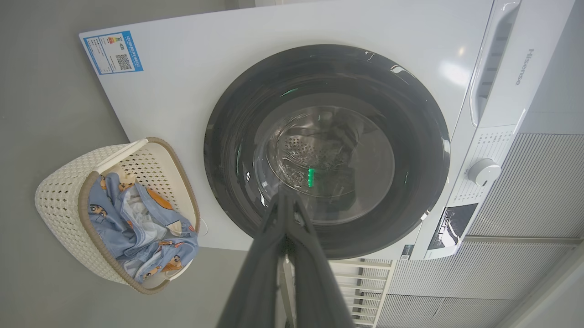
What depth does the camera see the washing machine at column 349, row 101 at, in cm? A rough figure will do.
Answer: The camera is 40 cm from the washing machine at column 349, row 101.
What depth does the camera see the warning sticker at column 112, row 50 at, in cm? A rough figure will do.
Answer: The camera is 40 cm from the warning sticker at column 112, row 50.
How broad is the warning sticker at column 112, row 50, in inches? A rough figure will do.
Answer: 3 in
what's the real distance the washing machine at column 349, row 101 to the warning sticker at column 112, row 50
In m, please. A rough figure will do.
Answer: ~0.44 m
